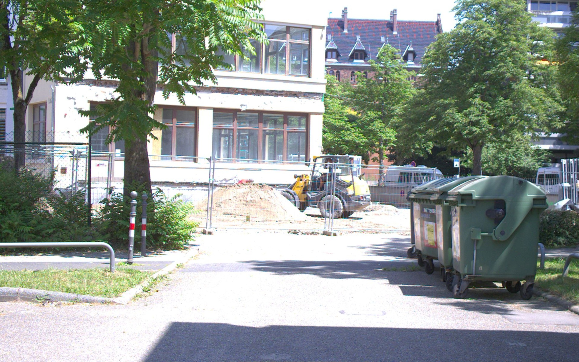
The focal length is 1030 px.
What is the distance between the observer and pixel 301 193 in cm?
4088

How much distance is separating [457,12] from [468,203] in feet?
162

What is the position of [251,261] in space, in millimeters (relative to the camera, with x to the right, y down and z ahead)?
(-641, 1464, 18084)

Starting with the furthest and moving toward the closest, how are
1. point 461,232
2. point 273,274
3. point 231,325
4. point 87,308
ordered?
point 273,274 > point 461,232 > point 87,308 > point 231,325

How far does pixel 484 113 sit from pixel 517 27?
5272 mm

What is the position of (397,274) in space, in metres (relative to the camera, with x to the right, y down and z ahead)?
(1.71, 1.49, 16.04)

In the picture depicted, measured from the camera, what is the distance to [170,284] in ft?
43.2

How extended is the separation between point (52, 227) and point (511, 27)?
1742 inches

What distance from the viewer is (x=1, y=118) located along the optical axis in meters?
50.2

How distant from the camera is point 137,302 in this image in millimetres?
11077

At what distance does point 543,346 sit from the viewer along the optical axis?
8911mm

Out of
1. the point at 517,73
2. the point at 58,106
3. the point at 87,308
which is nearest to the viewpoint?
the point at 87,308

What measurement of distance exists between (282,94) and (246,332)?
132ft

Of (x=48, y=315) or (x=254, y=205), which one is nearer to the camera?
(x=48, y=315)

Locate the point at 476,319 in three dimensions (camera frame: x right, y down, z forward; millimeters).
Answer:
(1937, 1447, 10579)

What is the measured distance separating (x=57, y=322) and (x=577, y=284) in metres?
6.65

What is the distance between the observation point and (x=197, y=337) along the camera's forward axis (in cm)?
906

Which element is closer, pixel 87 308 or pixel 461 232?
pixel 87 308

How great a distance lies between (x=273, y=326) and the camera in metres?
9.67

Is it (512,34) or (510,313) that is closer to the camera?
(510,313)

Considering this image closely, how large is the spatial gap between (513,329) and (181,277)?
18.3 ft

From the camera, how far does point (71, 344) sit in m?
8.55

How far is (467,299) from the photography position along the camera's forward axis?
39.6ft
